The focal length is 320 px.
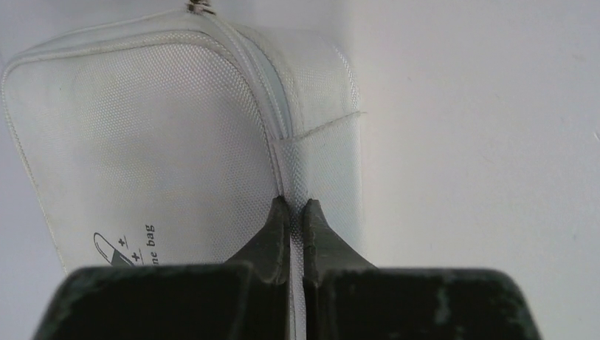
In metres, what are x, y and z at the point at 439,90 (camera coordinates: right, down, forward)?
(0.075, -0.042, 0.169)

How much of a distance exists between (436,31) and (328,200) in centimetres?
10.3

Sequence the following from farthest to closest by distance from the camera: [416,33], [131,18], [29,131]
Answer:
[131,18] > [29,131] > [416,33]

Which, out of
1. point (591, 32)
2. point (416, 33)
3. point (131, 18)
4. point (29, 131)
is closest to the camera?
point (591, 32)

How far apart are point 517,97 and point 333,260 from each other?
0.135 m

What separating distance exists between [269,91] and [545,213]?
0.153 meters

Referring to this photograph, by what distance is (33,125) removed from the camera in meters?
0.208

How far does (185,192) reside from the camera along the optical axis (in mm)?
165

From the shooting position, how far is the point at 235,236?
0.161 m

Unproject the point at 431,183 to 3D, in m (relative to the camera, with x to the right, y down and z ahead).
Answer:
(0.077, 0.008, 0.186)

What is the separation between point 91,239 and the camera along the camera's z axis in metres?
0.223

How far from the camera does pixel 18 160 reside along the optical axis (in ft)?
1.470

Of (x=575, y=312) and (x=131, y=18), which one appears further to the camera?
(x=131, y=18)

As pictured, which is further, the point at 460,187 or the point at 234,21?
the point at 234,21

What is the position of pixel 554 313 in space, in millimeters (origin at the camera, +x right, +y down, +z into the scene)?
(141, 80, 172)

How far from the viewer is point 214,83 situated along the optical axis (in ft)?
0.433

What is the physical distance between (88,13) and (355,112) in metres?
0.280

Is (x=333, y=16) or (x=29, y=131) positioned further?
(x=29, y=131)

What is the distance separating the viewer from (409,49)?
17.0 centimetres

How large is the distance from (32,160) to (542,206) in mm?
321

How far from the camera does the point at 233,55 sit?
0.405 feet

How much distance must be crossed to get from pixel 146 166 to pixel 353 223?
12.7 cm

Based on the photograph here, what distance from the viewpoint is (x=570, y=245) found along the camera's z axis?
159mm
